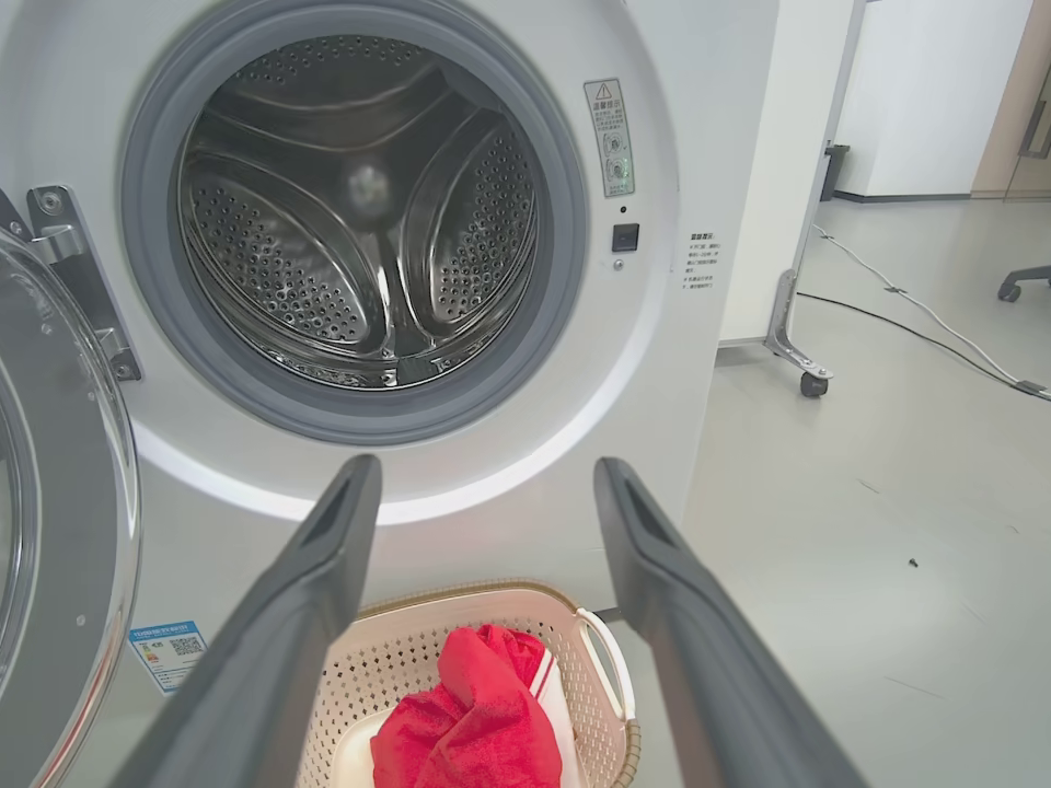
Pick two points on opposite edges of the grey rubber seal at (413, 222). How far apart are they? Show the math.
Actual span ≈ 31.0 cm
Endpoints: (123, 222), (587, 222)
Span in pixels = 587 - 123 = 464 px
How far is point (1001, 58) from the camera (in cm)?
247.8
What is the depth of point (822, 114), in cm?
93.3
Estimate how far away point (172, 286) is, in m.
0.36
